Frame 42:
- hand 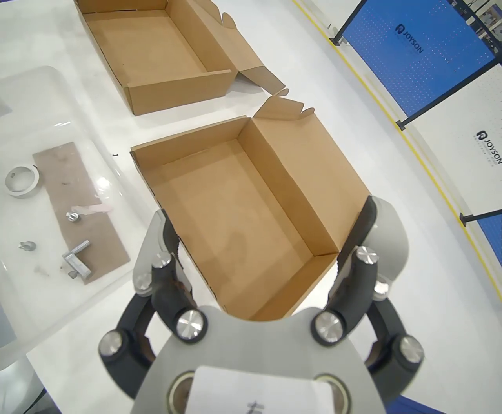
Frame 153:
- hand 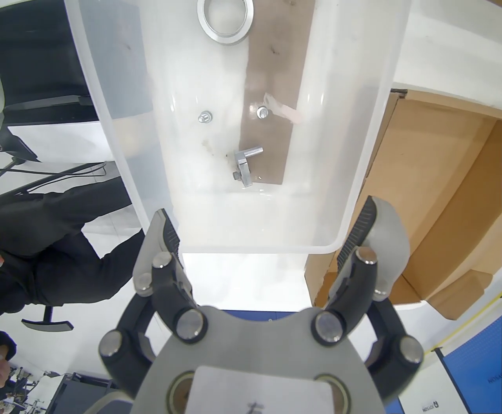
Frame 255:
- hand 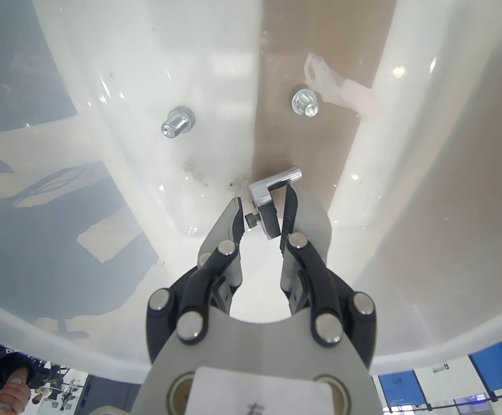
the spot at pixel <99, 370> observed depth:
79 mm
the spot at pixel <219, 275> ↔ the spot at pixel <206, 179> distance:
73 mm
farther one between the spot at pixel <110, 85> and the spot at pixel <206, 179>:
the spot at pixel <206, 179>
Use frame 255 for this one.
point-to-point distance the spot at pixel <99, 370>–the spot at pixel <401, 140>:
214 mm
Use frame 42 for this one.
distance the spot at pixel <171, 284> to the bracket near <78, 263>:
249 mm
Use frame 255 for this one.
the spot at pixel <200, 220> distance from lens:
157 mm
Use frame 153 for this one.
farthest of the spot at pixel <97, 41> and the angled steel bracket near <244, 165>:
the angled steel bracket near <244, 165>
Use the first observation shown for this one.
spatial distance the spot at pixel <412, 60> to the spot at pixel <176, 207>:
3050 mm
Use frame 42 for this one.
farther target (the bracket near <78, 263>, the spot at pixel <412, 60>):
the spot at pixel <412, 60>
